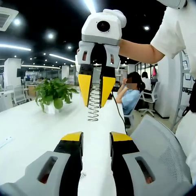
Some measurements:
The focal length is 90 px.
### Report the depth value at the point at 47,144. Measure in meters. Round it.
Approximately 0.32 meters.

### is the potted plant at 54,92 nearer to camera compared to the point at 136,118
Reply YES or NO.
YES.

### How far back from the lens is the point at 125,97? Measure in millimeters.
Approximately 1026 millimeters.

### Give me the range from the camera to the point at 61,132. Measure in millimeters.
Approximately 428 millimeters.

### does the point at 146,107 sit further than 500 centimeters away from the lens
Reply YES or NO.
NO.

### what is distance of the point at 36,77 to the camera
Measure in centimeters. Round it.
Approximately 514 centimeters.

